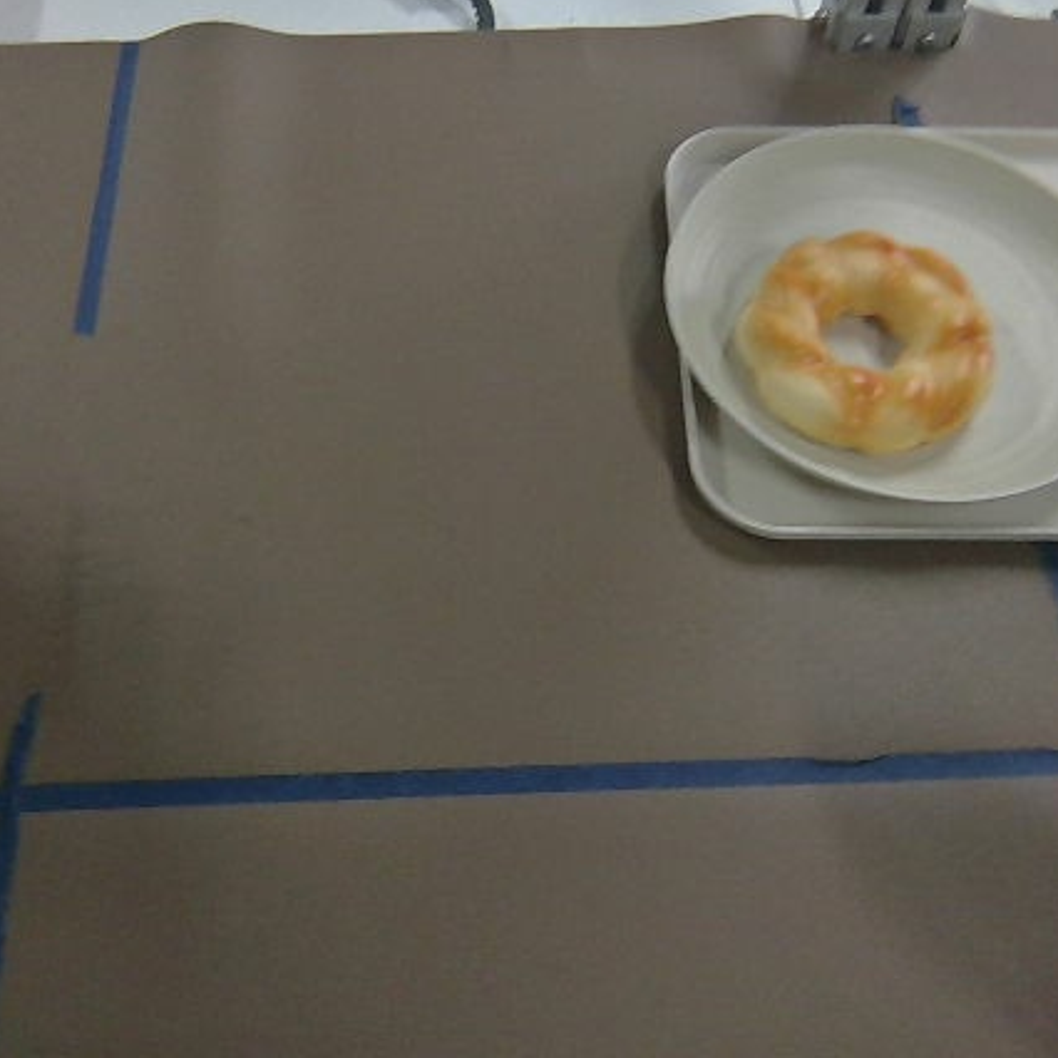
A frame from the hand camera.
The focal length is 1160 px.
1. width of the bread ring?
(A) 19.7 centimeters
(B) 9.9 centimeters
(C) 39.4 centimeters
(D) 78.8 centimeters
B
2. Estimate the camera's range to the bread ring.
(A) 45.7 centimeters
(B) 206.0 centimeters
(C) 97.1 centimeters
A
